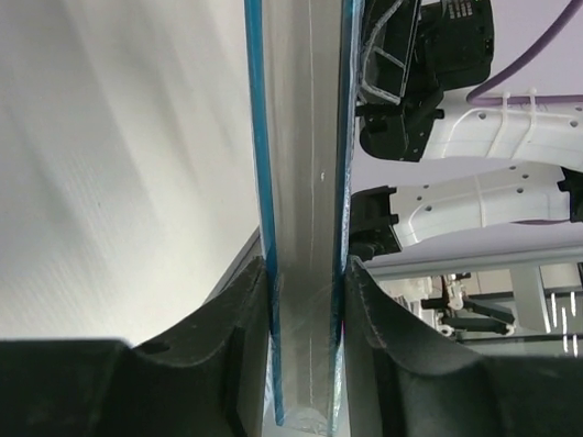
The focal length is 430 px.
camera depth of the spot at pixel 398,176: 877 millimeters
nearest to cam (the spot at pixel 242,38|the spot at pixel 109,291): The spot at pixel 109,291
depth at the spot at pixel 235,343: 79 millimeters
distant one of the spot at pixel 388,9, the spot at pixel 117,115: The spot at pixel 117,115
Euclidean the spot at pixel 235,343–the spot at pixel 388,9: 229 millimeters
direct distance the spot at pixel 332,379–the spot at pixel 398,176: 776 millimeters
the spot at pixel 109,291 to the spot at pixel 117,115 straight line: 128 millimeters
